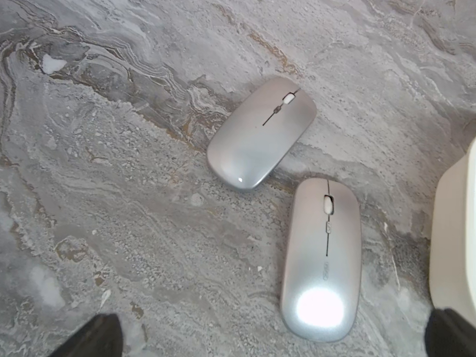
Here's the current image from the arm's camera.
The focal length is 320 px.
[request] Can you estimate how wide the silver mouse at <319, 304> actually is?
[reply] 5.4 centimeters
